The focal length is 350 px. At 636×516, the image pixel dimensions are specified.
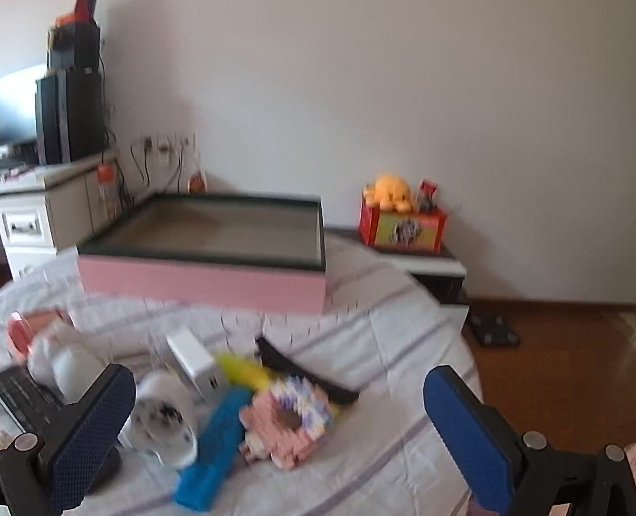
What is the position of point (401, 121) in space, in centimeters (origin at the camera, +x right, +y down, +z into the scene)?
(36.7, -58.0, 137.1)

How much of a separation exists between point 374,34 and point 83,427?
1.54 m

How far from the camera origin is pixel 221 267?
1.085ft

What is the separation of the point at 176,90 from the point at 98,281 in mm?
1225

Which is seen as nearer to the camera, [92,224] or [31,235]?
[31,235]

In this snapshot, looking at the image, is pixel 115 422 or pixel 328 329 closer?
pixel 115 422

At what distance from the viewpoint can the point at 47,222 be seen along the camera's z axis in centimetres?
88.7

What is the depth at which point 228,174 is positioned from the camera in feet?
4.67

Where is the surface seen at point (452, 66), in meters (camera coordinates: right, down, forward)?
(0.614, -0.837, 1.274)

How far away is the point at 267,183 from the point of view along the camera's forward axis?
145.2cm

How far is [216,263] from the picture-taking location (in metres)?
0.33

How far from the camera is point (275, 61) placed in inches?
48.79

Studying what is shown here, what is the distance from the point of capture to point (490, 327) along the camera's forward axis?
5.234 ft

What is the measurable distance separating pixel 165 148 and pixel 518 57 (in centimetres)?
170.7

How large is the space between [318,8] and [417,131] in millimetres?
676

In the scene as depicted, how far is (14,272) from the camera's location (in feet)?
3.13

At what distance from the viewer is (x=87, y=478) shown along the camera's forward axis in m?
0.06

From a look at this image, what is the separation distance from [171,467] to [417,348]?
23.6 centimetres

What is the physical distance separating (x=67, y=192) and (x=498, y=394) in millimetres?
1822

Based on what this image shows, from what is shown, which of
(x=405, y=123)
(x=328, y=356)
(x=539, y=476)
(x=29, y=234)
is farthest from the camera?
(x=405, y=123)

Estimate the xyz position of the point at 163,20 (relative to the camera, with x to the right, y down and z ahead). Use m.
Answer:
(-0.617, -1.030, 1.111)

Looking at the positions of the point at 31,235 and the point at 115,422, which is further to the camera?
the point at 31,235

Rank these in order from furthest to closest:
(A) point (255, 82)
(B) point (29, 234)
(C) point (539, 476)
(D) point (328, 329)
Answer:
(A) point (255, 82), (B) point (29, 234), (D) point (328, 329), (C) point (539, 476)
